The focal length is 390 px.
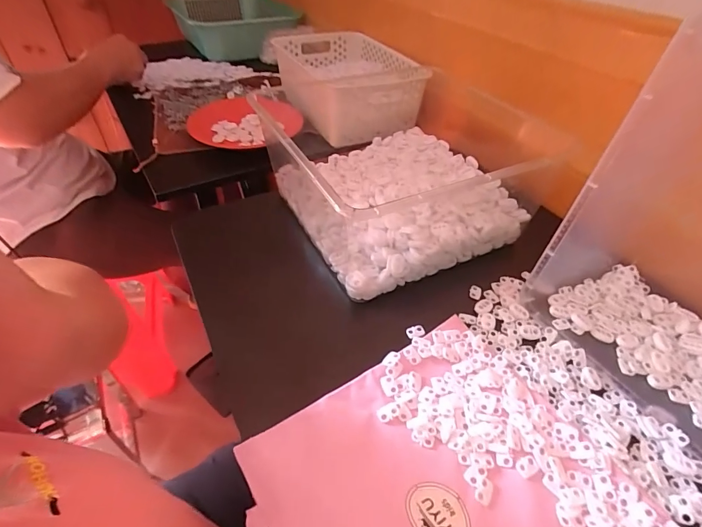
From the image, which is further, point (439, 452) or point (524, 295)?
point (524, 295)

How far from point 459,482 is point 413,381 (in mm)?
87

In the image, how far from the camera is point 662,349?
0.377 m

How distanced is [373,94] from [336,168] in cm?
14.9

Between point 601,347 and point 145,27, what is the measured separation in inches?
47.48

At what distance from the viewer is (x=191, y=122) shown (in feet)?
2.302

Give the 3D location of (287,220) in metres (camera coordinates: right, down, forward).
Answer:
(-0.088, -0.060, 0.533)

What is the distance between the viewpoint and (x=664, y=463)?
0.312 m

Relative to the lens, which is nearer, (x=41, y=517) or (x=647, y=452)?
(x=41, y=517)

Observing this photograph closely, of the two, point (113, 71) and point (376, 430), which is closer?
point (376, 430)

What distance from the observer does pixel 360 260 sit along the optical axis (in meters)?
0.434

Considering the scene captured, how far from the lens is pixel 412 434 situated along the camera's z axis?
32.2 centimetres

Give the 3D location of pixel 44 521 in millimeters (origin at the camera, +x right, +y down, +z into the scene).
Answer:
(-142, 119, 184)

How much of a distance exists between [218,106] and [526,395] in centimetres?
69.3

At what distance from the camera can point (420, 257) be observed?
1.358ft

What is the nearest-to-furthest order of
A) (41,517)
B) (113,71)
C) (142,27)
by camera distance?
(41,517), (113,71), (142,27)

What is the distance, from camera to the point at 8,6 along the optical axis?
1000 mm

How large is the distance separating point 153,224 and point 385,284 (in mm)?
664

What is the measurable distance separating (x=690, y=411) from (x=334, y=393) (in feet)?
1.027

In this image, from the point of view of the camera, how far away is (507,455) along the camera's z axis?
1.021ft

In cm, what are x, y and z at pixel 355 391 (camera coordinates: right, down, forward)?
(0.4, 11.4, 34.8)

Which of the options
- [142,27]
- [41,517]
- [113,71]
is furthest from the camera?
[142,27]

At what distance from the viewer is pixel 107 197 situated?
843mm
